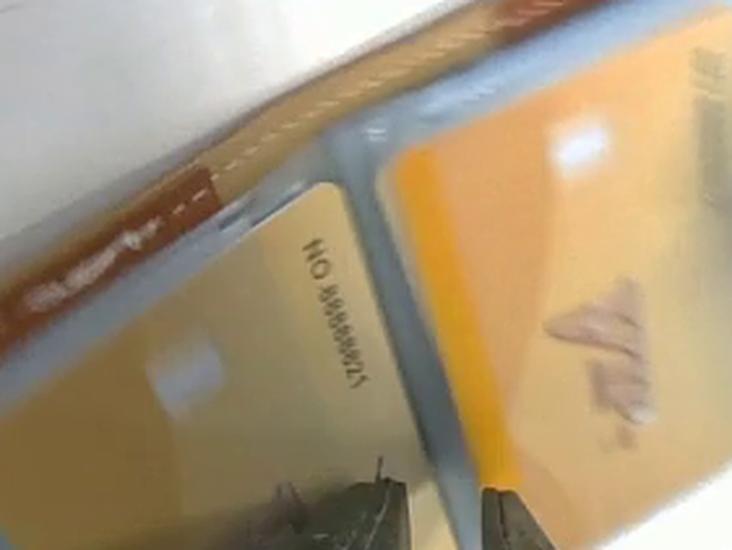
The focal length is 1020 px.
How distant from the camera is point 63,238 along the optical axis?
117mm

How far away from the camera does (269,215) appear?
0.125 m

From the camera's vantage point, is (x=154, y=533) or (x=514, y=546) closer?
(x=514, y=546)

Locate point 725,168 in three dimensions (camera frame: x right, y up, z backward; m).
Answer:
(0.056, 0.017, -0.157)

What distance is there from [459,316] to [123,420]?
0.155 ft

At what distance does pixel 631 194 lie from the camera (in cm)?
15.0

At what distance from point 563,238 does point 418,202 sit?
0.087 feet

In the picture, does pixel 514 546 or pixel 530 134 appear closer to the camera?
pixel 514 546

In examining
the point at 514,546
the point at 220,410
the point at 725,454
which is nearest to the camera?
the point at 514,546

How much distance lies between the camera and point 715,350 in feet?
0.578

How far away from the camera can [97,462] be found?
12.5cm

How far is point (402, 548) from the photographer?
14.8 centimetres

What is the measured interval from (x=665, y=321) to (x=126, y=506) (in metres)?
0.090

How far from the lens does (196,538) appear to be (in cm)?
13.7

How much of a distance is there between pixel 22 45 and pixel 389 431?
71mm

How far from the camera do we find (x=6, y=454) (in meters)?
0.119

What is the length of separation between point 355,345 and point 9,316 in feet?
0.145

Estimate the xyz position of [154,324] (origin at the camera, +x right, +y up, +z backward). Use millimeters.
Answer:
(-24, -6, -122)

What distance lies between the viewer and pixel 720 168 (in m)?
0.157

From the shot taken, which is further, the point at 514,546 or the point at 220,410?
the point at 220,410

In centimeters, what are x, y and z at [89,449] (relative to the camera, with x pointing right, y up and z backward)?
(-3.3, -2.1, -12.4)

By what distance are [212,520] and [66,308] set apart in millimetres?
37

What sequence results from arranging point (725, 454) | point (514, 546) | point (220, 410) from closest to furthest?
1. point (514, 546)
2. point (220, 410)
3. point (725, 454)
